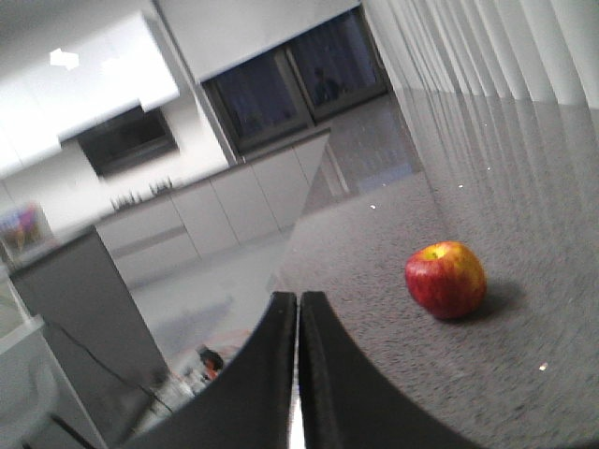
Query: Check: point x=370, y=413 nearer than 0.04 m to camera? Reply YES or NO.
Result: NO.
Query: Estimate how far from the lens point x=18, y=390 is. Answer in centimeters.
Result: 138.8 cm.
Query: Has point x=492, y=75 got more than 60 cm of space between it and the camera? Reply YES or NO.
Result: YES.
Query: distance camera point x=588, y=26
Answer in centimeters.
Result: 84.8 cm.
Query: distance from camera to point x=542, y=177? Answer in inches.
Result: 27.6 in.
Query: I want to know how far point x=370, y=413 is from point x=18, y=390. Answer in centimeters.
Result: 164.5 cm.
